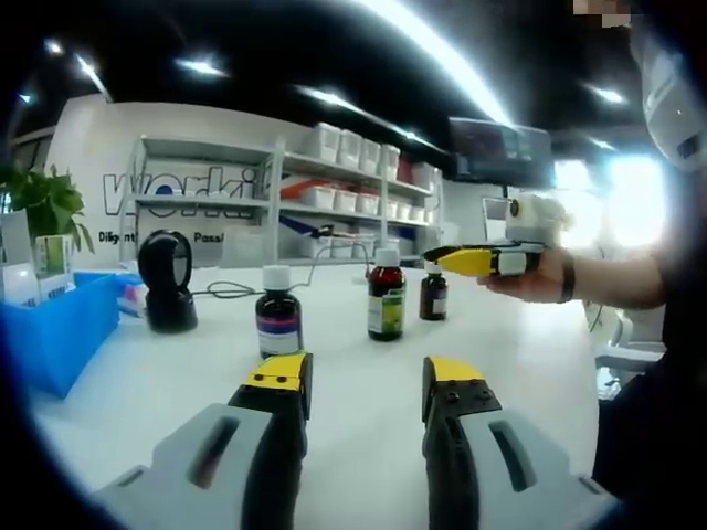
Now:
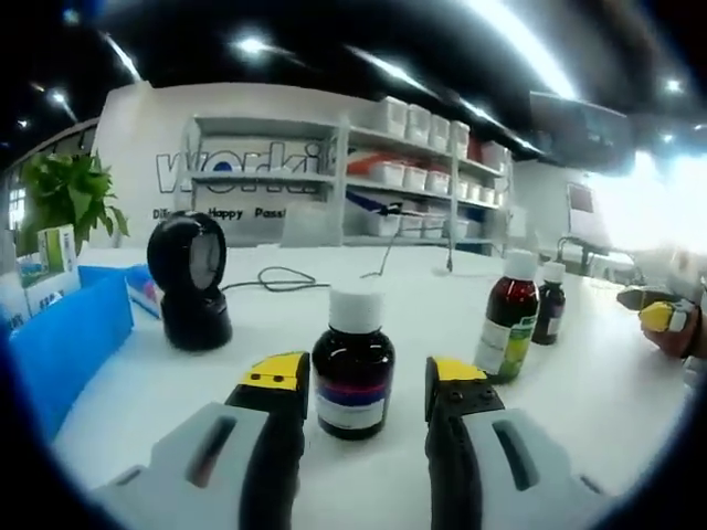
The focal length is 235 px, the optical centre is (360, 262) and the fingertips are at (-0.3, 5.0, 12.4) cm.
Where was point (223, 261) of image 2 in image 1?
[189, 268]
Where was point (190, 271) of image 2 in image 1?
[173, 271]
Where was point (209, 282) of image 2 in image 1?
[181, 281]
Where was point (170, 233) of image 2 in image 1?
[154, 246]
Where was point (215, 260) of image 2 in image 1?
[184, 267]
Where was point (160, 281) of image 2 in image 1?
[146, 281]
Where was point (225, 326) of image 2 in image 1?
[194, 317]
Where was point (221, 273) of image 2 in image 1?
[189, 276]
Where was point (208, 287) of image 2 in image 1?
[181, 284]
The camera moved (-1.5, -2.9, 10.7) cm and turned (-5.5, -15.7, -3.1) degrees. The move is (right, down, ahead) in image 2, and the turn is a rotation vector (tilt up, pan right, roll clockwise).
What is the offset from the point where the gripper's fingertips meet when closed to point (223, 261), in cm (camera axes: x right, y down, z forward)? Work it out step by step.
Match in image 1: (189, 268)
Lens distortion: too large to triangulate
Depth by eye ≈ 22.5 cm
Right of the camera ≈ -14.8 cm
Down from the camera ≈ -0.1 cm
From the fingertips = (right, down, depth) - fingertips = (-14.8, -0.1, 22.5) - (-0.3, 5.0, 12.4) = (-14.5, -5.1, 10.1) cm
Is that point where the fingertips would close? no
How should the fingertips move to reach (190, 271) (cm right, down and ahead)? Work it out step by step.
Match in image 1: (173, 271)
Lens distortion: too large to triangulate
Depth by eye ≈ 17.2 cm
Right of the camera ≈ -15.3 cm
Down from the camera ≈ 0.8 cm
From the fingertips = (right, down, depth) - fingertips = (-15.3, 0.8, 17.2) - (-0.3, 5.0, 12.4) = (-15.0, -4.2, 4.8) cm
Is that point where the fingertips would close? no
